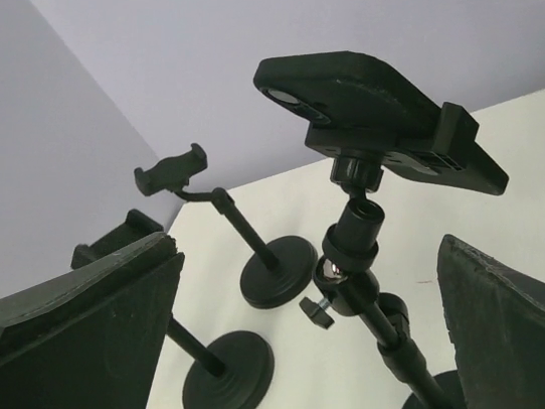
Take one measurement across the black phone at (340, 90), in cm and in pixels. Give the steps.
True size ≈ 8.0 cm
Endpoints: (253, 80), (431, 101)
Apparent size = √((431 - 253)² + (101 - 80)²) = 179 px
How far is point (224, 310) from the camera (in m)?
0.581
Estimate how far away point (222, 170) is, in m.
0.862
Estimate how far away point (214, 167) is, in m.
0.860
